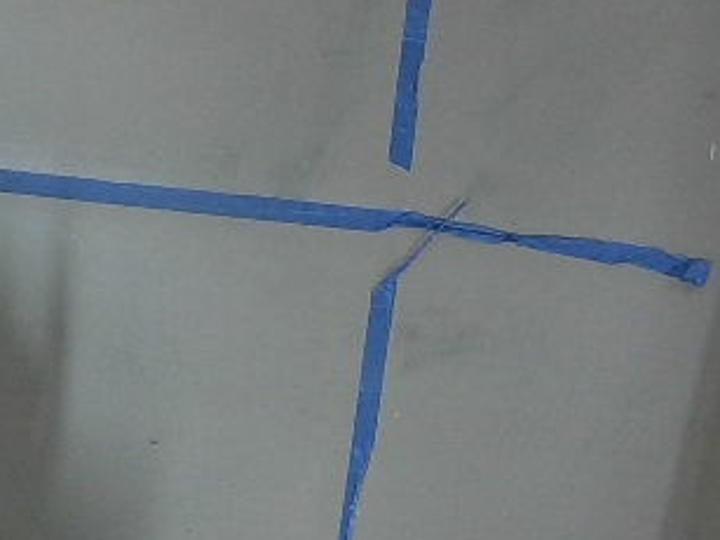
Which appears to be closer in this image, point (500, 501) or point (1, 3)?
point (1, 3)

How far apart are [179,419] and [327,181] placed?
0.122 meters

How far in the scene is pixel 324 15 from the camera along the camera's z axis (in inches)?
17.96

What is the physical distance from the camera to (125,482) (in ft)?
1.557

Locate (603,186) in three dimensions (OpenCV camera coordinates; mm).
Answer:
(101, -35, 473)

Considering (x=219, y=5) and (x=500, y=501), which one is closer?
(x=219, y=5)

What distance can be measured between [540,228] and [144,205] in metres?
0.169

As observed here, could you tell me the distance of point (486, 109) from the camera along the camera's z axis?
466mm

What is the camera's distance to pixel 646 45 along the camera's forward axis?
46.8cm

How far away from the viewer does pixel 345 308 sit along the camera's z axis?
0.472m

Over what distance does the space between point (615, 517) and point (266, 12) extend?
0.264 meters

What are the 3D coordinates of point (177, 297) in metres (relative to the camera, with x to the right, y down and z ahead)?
(-0.079, 0.012, 0.466)

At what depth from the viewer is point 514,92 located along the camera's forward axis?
1.530 ft

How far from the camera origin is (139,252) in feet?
1.519

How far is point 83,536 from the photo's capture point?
0.476 metres

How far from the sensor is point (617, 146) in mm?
472

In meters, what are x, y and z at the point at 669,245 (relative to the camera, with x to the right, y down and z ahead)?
(0.129, -0.010, 0.479)

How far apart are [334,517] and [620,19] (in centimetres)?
24.3

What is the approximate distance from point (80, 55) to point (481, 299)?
0.200m

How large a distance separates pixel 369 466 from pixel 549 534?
84 millimetres
